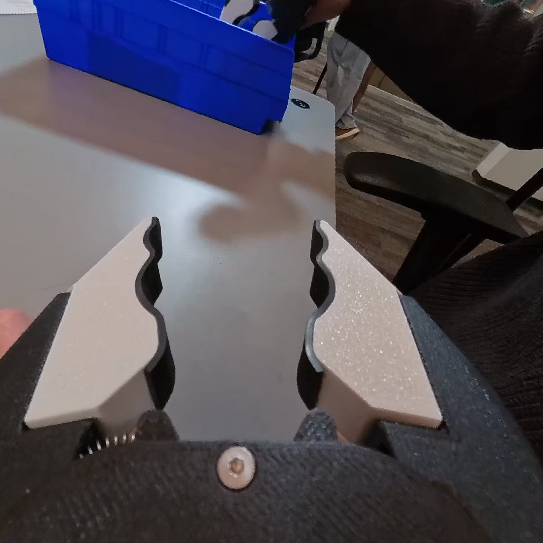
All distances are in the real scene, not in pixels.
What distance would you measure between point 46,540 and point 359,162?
0.401 m

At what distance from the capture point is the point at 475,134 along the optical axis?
17.77 inches

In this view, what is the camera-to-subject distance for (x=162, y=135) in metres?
0.315

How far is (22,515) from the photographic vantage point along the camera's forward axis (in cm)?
4.4

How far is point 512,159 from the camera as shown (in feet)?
8.628

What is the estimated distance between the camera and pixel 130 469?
5.0 centimetres

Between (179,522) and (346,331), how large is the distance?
52mm

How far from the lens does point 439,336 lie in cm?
8.3

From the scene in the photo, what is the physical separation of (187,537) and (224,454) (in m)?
0.011

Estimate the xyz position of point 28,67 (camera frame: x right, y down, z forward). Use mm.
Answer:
(-264, -221, 306)

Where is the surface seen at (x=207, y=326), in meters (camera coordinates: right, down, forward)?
(-0.041, 0.033, 0.198)

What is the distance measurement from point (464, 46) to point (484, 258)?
0.257 m

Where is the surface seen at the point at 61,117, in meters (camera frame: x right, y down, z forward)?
(-0.199, -0.146, 0.273)

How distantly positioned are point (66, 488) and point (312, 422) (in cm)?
4.2

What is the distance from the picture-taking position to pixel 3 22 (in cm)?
34.9

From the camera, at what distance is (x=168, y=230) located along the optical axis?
236 mm

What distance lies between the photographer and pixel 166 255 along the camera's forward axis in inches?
8.69
